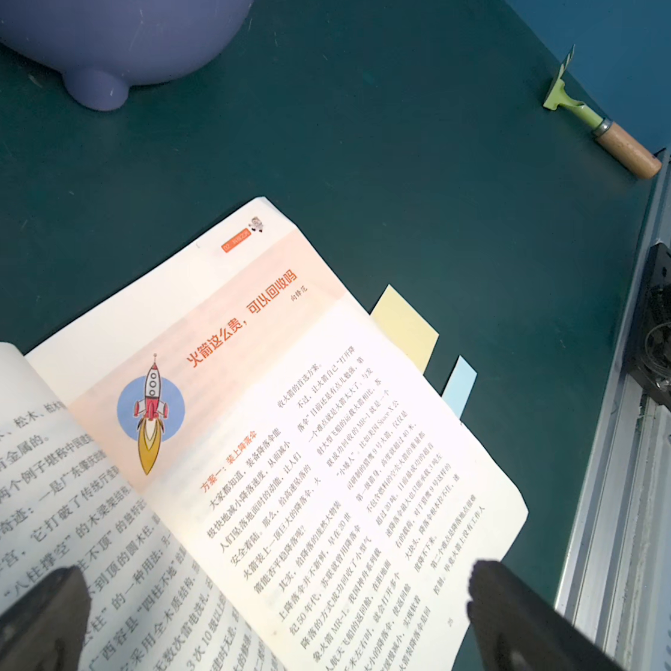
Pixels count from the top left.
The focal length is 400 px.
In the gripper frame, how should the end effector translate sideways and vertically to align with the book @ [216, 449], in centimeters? 3.1cm to the left / 4.9cm down
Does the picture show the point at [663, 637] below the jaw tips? yes
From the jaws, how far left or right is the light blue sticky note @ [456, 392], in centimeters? 11.7cm to the right
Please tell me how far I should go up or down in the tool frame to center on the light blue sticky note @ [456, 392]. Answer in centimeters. 7.2cm down
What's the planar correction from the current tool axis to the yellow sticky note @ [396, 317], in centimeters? 7.6cm to the right / 2.9cm down
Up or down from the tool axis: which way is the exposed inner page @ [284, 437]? down
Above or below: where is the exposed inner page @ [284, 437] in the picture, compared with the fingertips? above
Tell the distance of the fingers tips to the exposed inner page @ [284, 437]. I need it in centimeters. 11.2cm
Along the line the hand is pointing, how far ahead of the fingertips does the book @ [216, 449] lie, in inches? 3.3in
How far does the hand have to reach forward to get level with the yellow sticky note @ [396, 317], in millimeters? 176mm
